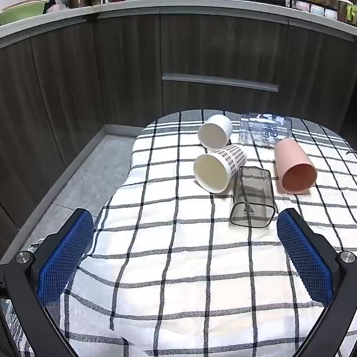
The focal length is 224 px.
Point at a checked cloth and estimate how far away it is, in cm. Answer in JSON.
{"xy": [188, 264], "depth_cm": 28.0}
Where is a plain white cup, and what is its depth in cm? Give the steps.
Pixel: (216, 131)
Edges: (203, 146), (229, 119)
Apparent span = √((229 - 203)² + (146 - 119)²) = 37 px
True span ≈ 8.3 cm
Distance = focal length · true span / apparent span = 224 · 8.3 / 37 = 50.2 cm
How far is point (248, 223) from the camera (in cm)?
33.9
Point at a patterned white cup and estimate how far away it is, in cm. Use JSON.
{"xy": [218, 167], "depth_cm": 36.9}
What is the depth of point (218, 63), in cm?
101.9
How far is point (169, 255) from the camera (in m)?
0.292
